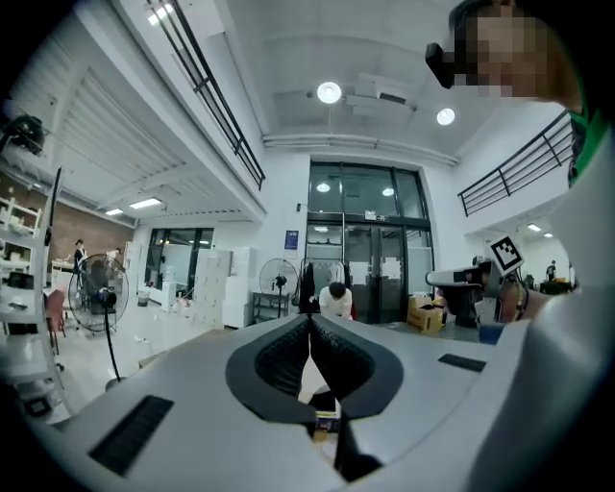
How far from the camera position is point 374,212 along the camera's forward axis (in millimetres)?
3831

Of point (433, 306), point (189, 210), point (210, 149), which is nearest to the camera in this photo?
point (210, 149)

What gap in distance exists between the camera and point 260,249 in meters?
3.500

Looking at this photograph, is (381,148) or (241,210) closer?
(241,210)

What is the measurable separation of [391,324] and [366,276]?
4.785 ft

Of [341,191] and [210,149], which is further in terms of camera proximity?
[341,191]

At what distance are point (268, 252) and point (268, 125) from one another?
3742mm

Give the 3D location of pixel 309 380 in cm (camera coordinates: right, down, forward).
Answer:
(1.7, 150.5, 127.2)

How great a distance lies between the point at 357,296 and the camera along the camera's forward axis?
3531 mm

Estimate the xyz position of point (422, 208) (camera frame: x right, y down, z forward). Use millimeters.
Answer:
(3762, -1219, 4019)

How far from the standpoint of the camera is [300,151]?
410.9 centimetres

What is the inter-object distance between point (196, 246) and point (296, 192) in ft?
11.894

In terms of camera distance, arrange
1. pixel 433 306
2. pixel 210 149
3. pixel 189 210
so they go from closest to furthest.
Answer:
pixel 210 149, pixel 433 306, pixel 189 210

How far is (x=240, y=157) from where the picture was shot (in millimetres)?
2583

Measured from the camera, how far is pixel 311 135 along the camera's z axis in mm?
3614

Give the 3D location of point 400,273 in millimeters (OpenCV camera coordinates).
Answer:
(2527, 787, 3586)

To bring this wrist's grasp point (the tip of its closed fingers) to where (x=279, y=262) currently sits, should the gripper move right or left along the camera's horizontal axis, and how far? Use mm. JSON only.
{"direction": "left", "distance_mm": 586}

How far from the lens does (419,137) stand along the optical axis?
3.667 m

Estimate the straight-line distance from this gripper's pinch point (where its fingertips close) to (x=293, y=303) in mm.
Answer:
3223

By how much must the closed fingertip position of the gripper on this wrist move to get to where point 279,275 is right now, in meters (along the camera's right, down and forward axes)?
(-0.571, 0.535, 2.633)

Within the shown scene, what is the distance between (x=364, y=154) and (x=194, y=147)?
14.830 feet

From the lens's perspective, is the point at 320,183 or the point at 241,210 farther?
the point at 320,183

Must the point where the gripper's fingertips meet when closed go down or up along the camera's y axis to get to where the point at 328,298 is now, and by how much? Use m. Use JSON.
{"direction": "down", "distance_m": 0.762}

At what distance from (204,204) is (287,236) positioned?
233.1 centimetres

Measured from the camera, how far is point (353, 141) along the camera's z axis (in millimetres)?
3791

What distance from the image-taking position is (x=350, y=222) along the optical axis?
3.849m

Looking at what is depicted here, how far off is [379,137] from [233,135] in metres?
4.322
